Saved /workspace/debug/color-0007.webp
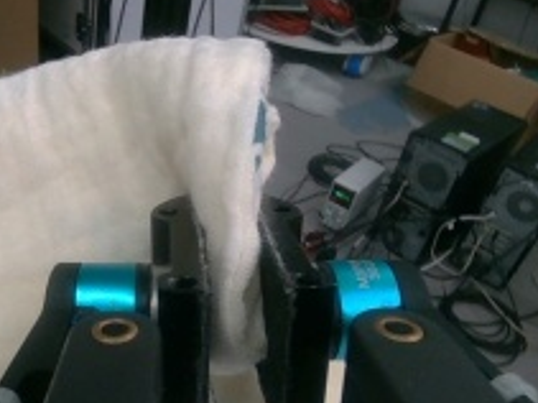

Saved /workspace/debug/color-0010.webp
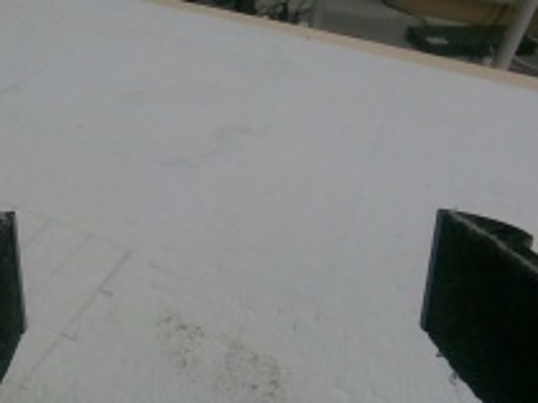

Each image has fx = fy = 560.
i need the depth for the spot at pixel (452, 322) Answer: 0.10 m
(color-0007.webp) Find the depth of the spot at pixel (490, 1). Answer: 3.06 m
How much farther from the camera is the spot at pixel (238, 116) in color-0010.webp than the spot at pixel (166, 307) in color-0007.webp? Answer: 0.24 m
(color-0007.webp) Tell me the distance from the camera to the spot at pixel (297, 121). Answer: 2.36 m
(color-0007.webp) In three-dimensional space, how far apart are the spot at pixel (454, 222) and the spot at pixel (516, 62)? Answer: 1.32 m
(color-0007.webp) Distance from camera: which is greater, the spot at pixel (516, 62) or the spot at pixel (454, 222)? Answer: The spot at pixel (516, 62)
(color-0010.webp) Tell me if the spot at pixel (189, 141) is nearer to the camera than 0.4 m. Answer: Yes
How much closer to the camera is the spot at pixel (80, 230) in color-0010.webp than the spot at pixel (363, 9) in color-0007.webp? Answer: 2.90 m
